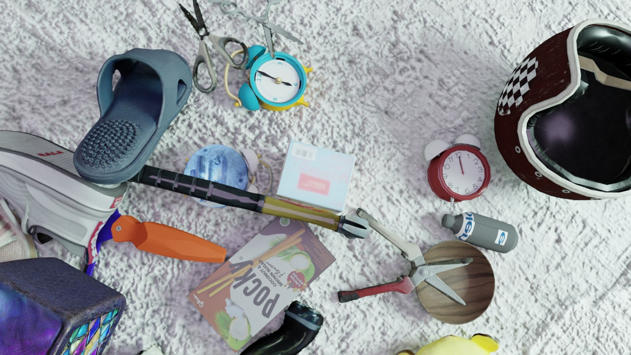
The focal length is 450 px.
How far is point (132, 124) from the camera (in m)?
0.531
